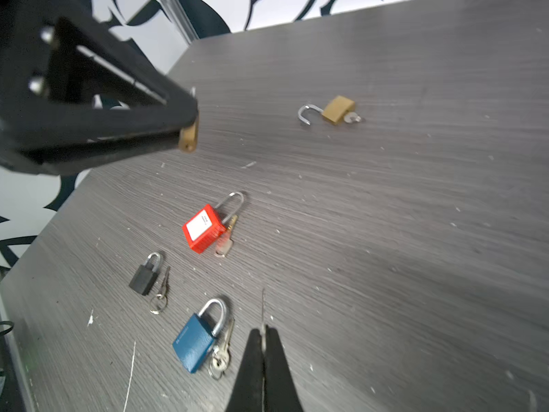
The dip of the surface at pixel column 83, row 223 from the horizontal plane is 0°.
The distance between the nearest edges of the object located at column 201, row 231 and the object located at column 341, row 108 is 0.123m.
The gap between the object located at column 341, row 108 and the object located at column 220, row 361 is 0.235m.
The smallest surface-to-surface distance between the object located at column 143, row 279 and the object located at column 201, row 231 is 0.047m.
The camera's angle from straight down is 38°.
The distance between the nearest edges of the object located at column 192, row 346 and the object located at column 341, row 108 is 0.226m.
